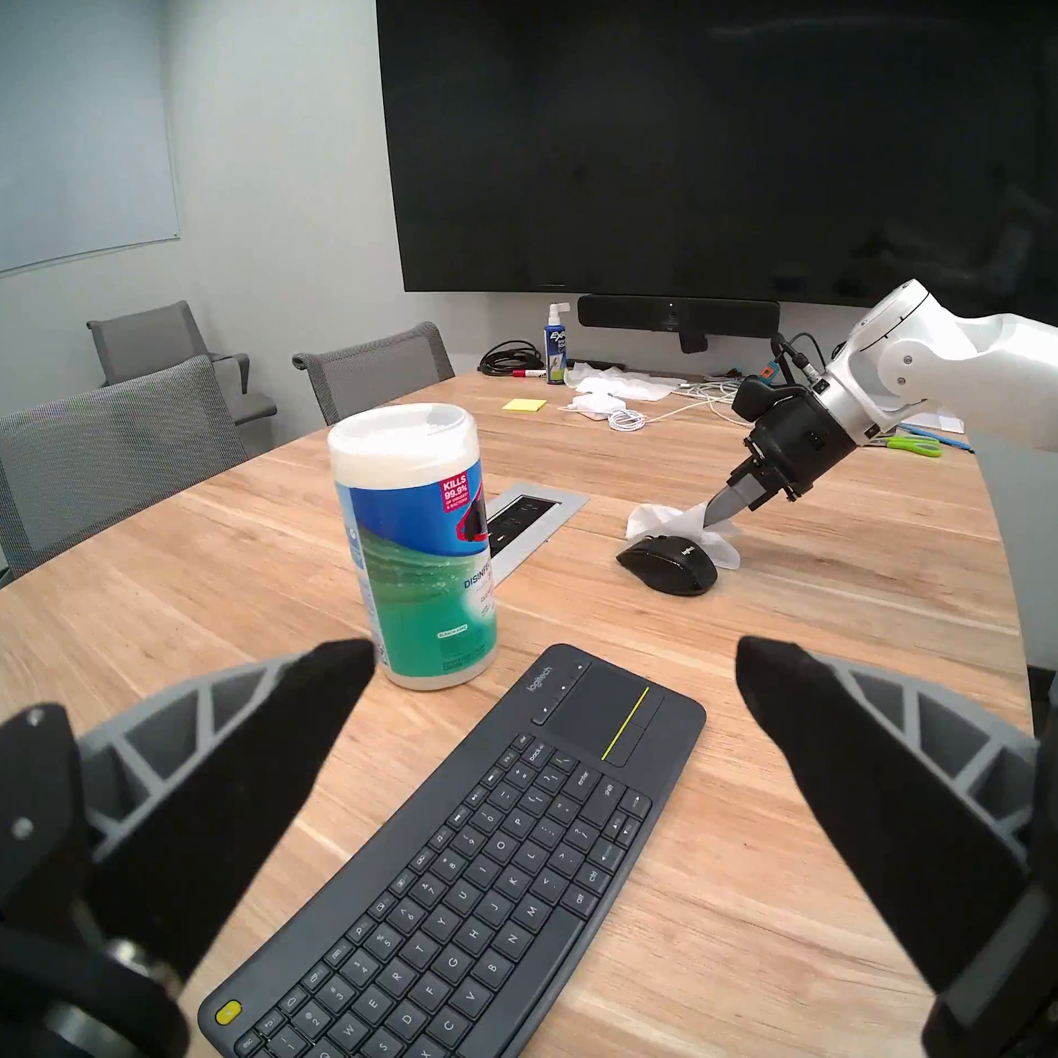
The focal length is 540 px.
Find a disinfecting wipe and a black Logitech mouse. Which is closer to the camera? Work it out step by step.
Disinfecting wipe: at (408, 459), depth ≈ 34.6 cm
Black Logitech mouse: at (675, 566), depth ≈ 52.4 cm
Compare the depths: 34.6 < 52.4
Answer: disinfecting wipe
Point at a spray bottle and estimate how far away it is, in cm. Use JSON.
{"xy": [556, 363], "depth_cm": 130.1}
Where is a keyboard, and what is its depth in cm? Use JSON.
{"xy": [437, 948], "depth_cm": 24.6}
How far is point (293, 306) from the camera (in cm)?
198.8
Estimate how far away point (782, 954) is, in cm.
24.8
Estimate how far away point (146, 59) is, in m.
1.759
